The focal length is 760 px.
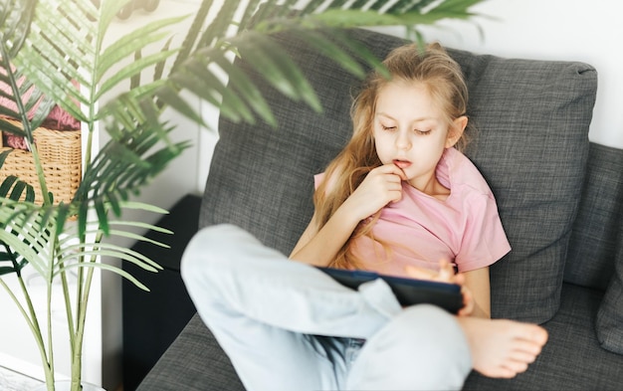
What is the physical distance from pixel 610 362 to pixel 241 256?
2.77 feet

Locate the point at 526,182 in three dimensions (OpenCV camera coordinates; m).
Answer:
(0.44, -0.03, 1.53)

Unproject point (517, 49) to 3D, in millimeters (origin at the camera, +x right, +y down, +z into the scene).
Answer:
(473, -337, 1740)

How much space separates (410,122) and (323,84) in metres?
0.24

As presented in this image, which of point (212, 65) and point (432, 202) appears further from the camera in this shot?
point (212, 65)

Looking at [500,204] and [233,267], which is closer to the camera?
[233,267]

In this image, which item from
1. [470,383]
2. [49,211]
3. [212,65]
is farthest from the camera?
[212,65]

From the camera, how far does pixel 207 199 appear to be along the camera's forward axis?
1.65 m

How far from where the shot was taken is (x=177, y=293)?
1.76 metres

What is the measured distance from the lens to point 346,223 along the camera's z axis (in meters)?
1.45

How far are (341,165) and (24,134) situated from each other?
2.04 ft

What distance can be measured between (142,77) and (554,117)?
0.91 metres

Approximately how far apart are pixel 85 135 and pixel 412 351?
0.83 m

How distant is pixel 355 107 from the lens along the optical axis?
1567 mm

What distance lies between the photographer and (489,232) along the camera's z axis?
1.50 meters

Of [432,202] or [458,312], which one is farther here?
[432,202]

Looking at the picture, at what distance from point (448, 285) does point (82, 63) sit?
65cm

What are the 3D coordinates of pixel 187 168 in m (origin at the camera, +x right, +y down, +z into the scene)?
(-0.34, -0.07, 2.06)

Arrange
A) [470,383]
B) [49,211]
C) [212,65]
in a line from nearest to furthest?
[49,211] < [470,383] < [212,65]

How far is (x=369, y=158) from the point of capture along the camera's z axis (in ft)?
5.08

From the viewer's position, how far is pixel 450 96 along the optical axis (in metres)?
1.47

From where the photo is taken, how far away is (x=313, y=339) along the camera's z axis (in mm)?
1292

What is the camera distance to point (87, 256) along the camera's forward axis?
1.62 m
